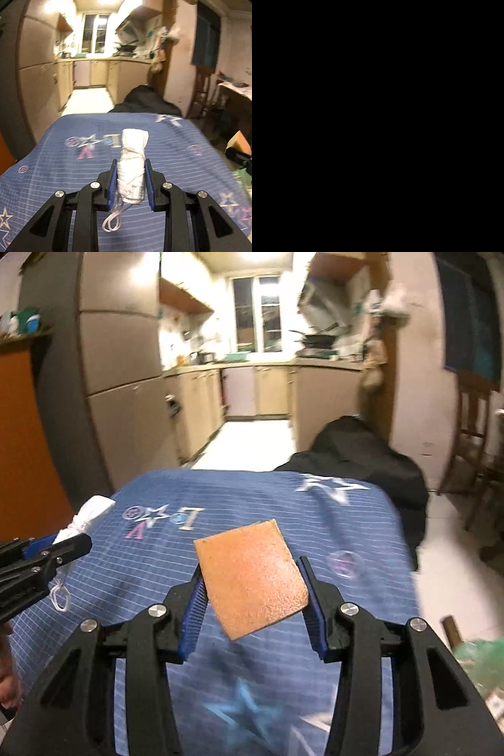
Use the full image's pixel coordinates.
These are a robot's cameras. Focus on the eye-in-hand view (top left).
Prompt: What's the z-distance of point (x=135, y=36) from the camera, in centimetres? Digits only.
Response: 176.2

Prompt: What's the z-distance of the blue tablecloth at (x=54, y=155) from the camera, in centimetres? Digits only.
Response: 25.7

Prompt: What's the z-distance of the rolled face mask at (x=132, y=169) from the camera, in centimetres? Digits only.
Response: 9.6

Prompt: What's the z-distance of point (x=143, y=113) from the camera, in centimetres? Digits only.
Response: 48.8

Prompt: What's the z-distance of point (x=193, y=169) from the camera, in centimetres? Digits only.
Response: 25.2

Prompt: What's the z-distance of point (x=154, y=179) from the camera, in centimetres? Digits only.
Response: 7.9

